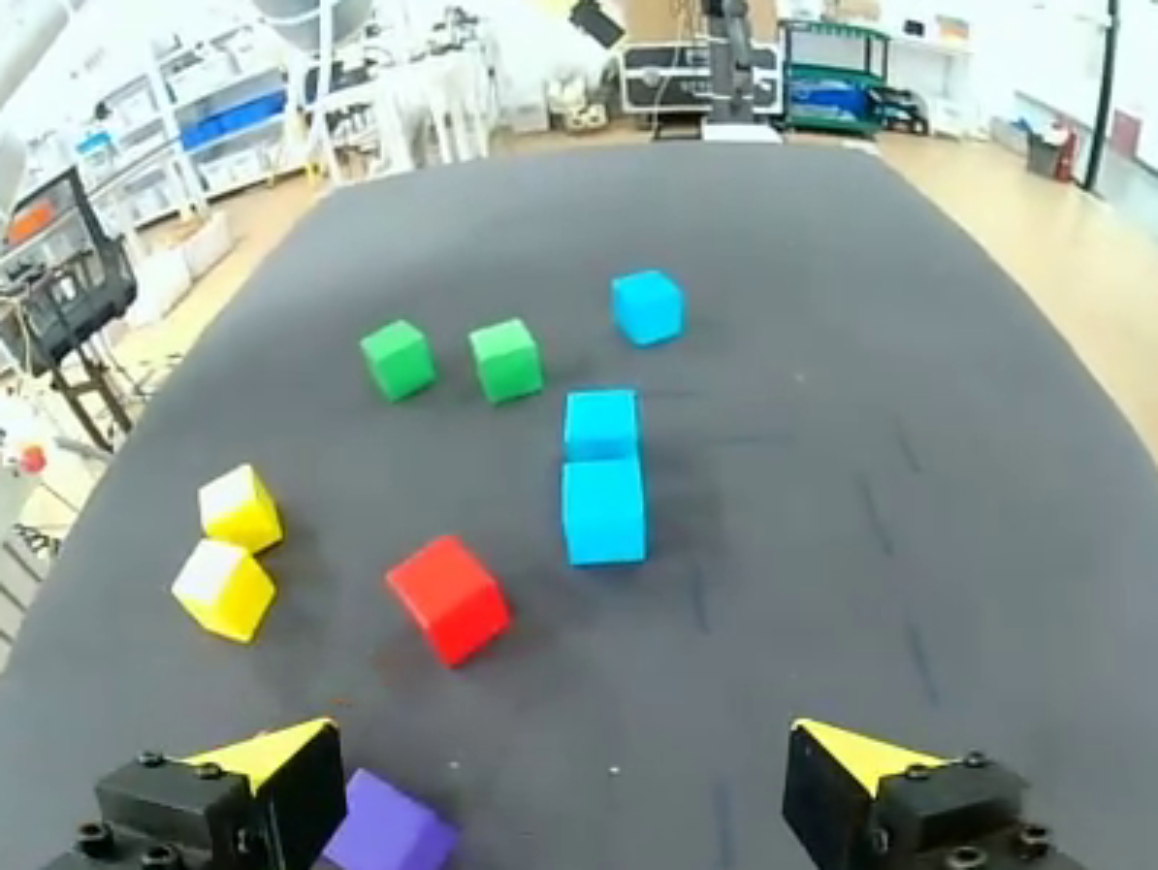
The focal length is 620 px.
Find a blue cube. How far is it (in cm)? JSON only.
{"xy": [603, 493], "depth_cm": 23.2}
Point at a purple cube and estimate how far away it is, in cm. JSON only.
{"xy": [388, 842], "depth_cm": 15.1}
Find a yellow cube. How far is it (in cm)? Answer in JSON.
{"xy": [222, 586], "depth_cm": 22.0}
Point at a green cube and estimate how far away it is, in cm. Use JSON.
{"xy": [397, 353], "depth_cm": 32.1}
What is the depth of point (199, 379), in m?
0.394
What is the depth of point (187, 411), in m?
0.368
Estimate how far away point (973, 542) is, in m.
0.231
